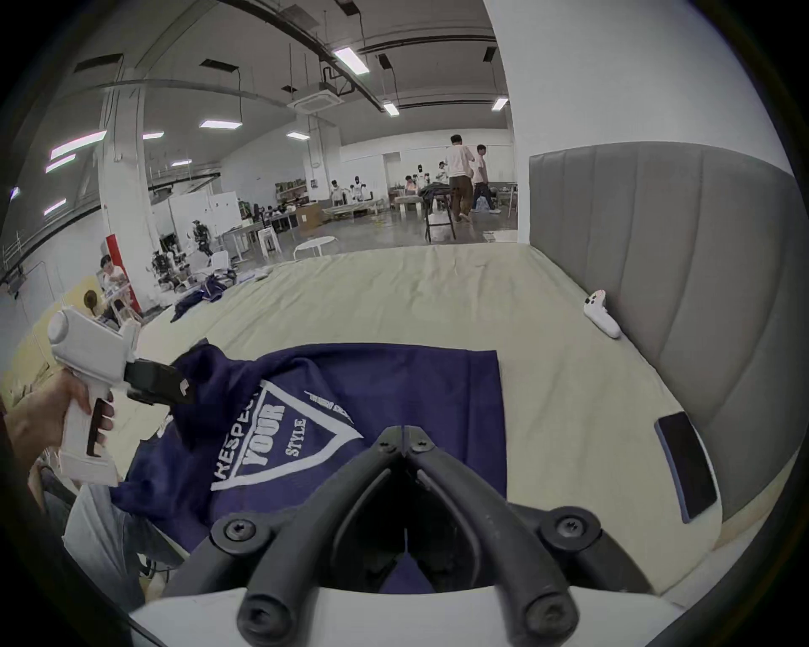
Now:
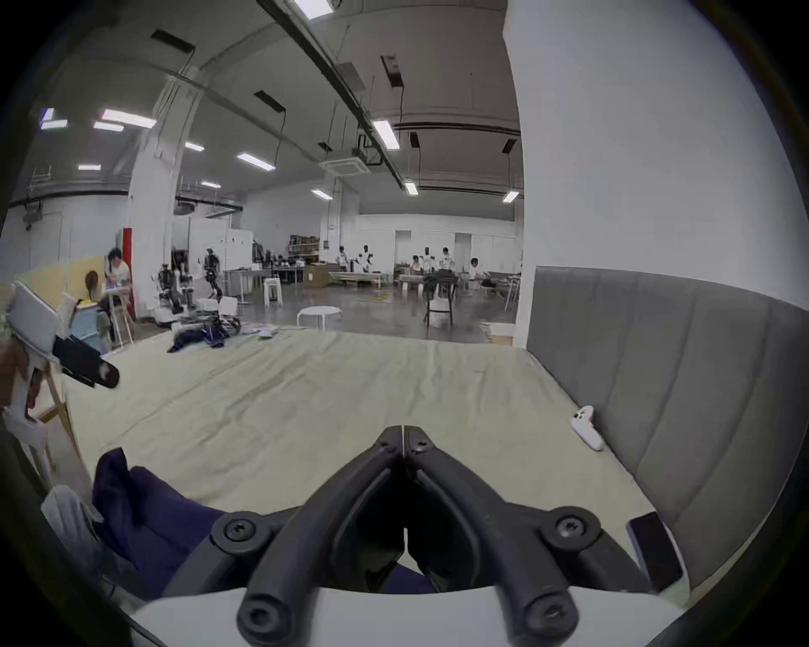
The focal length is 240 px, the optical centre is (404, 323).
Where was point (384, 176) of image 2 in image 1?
[359, 103]
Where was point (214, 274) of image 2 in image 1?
[206, 243]
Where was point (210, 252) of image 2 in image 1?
[197, 223]
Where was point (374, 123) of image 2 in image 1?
[336, 53]
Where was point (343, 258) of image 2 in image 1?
[335, 193]
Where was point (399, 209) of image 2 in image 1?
[382, 133]
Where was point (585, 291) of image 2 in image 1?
[581, 169]
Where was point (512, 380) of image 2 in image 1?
[517, 271]
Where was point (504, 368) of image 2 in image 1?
[507, 261]
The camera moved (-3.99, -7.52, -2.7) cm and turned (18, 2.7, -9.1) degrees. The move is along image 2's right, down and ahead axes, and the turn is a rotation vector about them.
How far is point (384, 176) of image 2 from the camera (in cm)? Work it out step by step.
Match in image 1: (359, 103)
Lens distortion: too large to triangulate
Depth by eye ~ 771.0 cm
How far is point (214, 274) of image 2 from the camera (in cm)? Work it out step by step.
Match in image 1: (206, 243)
Lens distortion: too large to triangulate
Depth by eye ~ 338.3 cm
